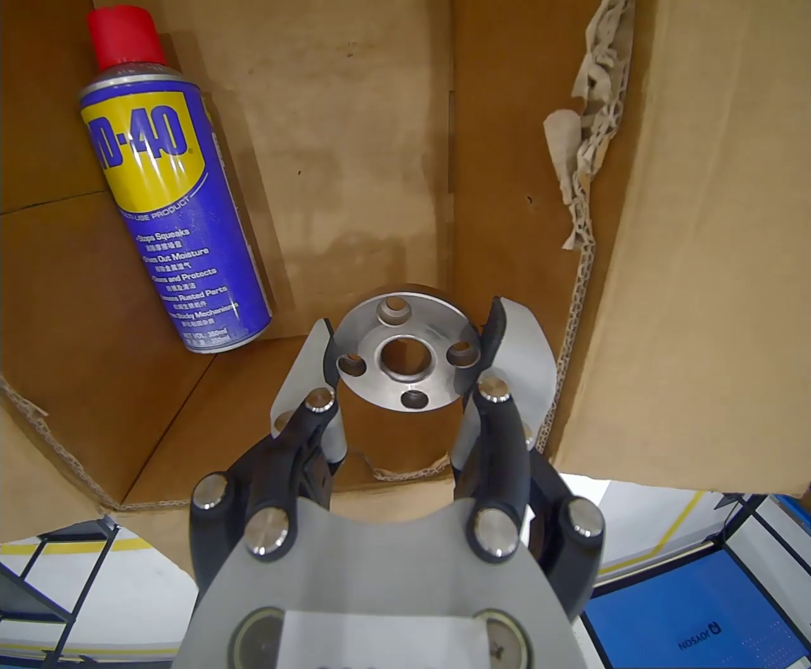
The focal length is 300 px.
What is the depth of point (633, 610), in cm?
205.2
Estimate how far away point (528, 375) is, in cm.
9.2
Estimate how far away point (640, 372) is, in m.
0.11
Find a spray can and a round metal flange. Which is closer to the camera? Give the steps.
Spray can: at (147, 121), depth ≈ 14.5 cm
Round metal flange: at (429, 324), depth ≈ 11.6 cm
Comparison: 11.6 < 14.5
Closer to the camera: round metal flange
